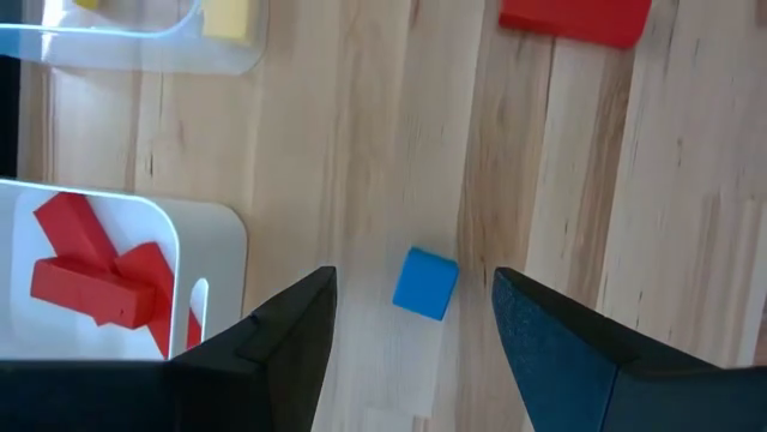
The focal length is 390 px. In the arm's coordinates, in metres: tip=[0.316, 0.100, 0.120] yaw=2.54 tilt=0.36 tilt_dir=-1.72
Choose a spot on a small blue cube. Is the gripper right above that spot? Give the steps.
Small blue cube: at (427, 281)
Where the gripper would land: (438, 244)
Gap right in the picture ≈ -0.005 m
Gap up in the picture ≈ -0.018 m
Picture right, in the arm's axes = (cos(yaw), sin(yaw)) = (cos(2.54), sin(2.54)) = (-0.824, 0.566)
Picture up, in the arm's axes = (-sin(yaw), cos(yaw)) = (-0.566, -0.824)
Move = gap right × picture right + gap up × picture up = -0.005 × (-0.824, 0.566) + (-0.018) × (-0.566, -0.824) = (0.014, 0.012) m
Goal = tip + move = (0.316, 0.100) + (0.014, 0.012) = (0.330, 0.112) m
Length of the move = √(0.014² + 0.012²) = 0.018 m
Lined up (within 0.02 m)? 0.018 < 0.02, so yes
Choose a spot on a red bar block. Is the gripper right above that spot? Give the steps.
Red bar block: at (76, 286)
Where the gripper would land: (438, 244)
Gap right in the picture ≈ -0.225 m
Gap up in the picture ≈ -0.026 m
Picture right, in the arm's axes = (cos(yaw), sin(yaw)) = (cos(2.54), sin(2.54)) = (-0.824, 0.566)
Picture up, in the arm's axes = (-sin(yaw), cos(yaw)) = (-0.566, -0.824)
Move = gap right × picture right + gap up × picture up = -0.225 × (-0.824, 0.566) + (-0.026) × (-0.566, -0.824) = (0.200, -0.106) m
Goal = tip + move = (0.316, 0.100) + (0.200, -0.106) = (0.516, -0.006) m
Length of the move = √(0.200² + (-0.106)²) = 0.226 m
Lined up (within 0.02 m)? 0.226 ≥ 0.02, so no
